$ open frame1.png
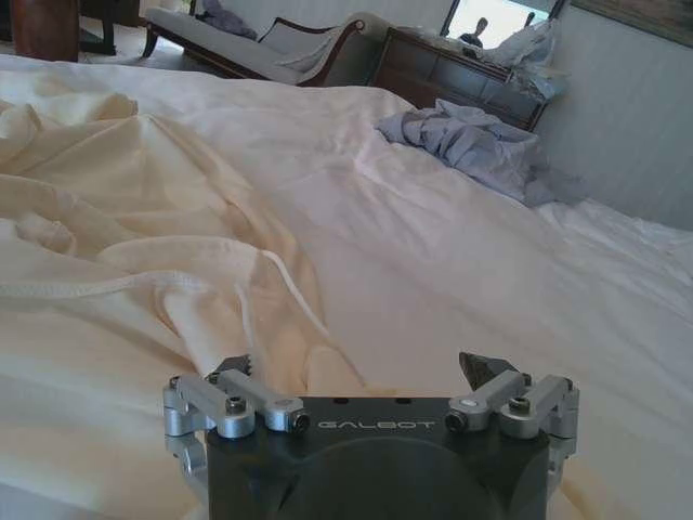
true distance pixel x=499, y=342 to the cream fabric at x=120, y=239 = 33 cm.
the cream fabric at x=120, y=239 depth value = 29 cm.
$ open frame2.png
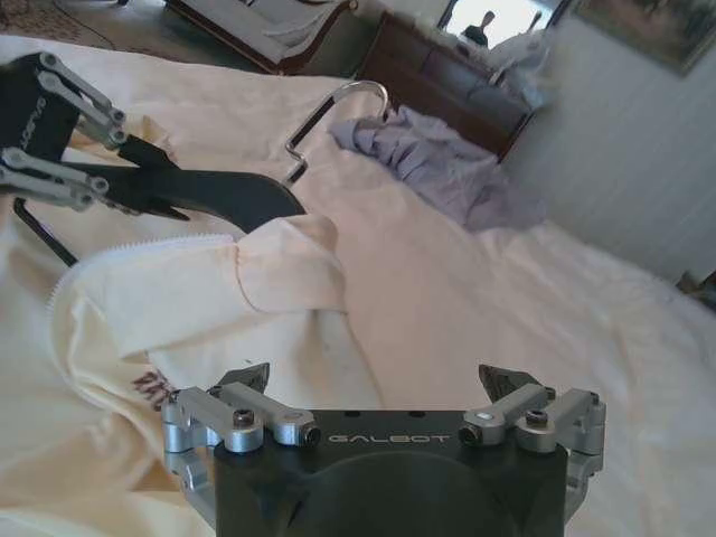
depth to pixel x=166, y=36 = 318 cm.
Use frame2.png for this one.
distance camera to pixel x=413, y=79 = 284 cm.
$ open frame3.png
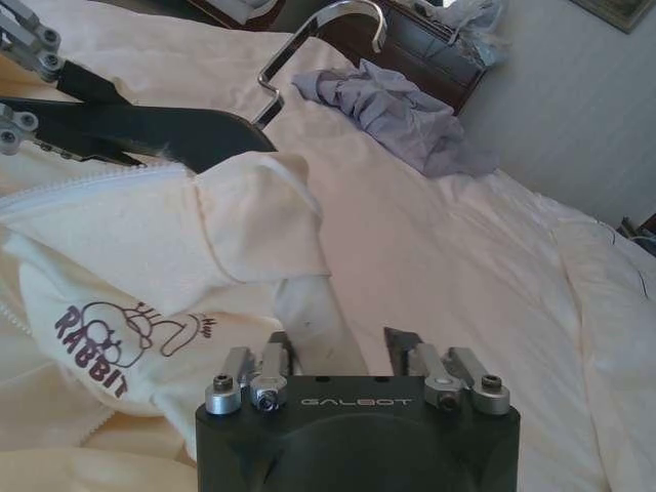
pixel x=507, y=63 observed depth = 289 cm.
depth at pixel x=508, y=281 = 64 cm.
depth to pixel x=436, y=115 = 102 cm.
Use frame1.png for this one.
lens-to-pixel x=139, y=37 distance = 391 cm.
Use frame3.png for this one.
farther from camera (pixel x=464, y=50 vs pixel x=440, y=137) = Pixel x=464, y=50.
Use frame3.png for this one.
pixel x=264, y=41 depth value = 115 cm.
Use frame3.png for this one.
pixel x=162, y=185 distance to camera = 18 cm.
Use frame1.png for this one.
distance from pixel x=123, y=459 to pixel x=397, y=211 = 47 cm.
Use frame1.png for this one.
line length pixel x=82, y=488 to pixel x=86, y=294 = 10 cm.
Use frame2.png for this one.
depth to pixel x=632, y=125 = 283 cm.
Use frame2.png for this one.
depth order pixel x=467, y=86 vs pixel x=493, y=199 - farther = Pixel x=467, y=86.
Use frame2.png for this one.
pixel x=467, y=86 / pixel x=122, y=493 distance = 290 cm.
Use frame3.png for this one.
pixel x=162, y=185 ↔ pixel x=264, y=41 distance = 113 cm.
